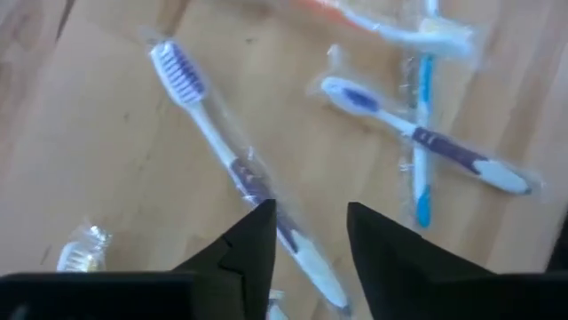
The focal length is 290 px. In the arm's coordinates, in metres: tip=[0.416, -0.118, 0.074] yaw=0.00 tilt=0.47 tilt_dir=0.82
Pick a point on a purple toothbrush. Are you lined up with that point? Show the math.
Purple toothbrush: pixel (238, 169)
Spot straight below the gripper: (272, 195)
Gap right in the picture ~ -0.020 m
Gap up in the picture ~ 0.015 m
Picture right, in the arm's axes = (cos(yaw), sin(yaw)) = (cos(0.00), sin(0.00)) = (1.000, 0.000)
Picture up, in the arm's axes = (-sin(yaw), cos(yaw)) = (0.000, 1.000)
Move = gap right * picture right + gap up * picture up = -0.020 * (1.000, 0.000) + 0.015 * (0.000, 1.000) = (-0.020, 0.015) m
New position = tip + move = (0.416, -0.118) + (-0.020, 0.015) = (0.396, -0.103) m
Distance to move = sqrt((-0.020)**2 + 0.015**2) = 0.025 m
Lined up (within 0.02 m)? 0.025 >= 0.02, so no
